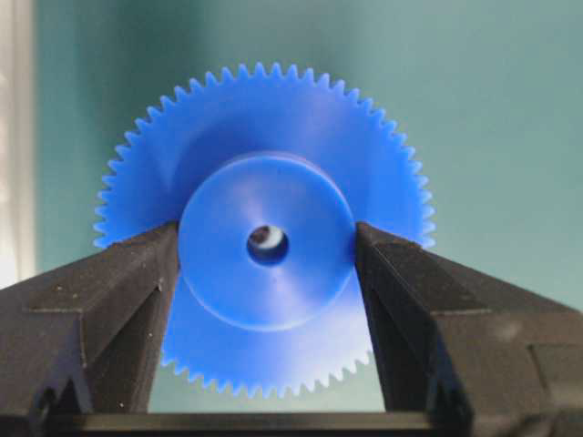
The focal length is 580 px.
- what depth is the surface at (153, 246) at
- Its depth is about 13.1cm.
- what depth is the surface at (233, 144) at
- Its depth is about 16.1cm.
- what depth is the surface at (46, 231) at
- Its depth is about 20.6cm.
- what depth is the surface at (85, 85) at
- Its depth is about 19.4cm.
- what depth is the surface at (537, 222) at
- Its depth is about 22.8cm.
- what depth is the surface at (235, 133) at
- Its depth is about 16.1cm.
